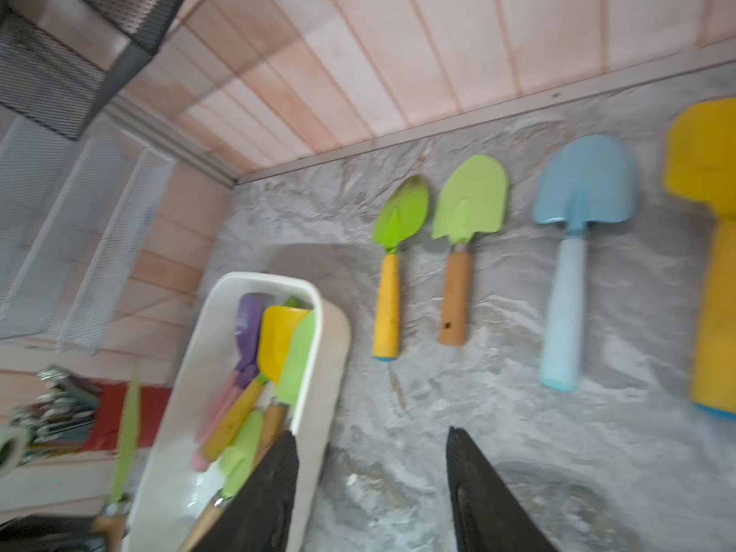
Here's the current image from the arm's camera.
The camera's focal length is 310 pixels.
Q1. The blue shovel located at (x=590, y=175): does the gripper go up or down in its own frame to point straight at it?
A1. up

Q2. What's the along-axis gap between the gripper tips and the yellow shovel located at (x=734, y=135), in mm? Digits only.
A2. 153

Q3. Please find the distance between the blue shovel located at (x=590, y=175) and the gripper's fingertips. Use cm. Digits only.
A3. 25.9

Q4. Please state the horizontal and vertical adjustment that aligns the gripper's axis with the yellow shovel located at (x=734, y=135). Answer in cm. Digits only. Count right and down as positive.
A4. (23.0, -7.3)

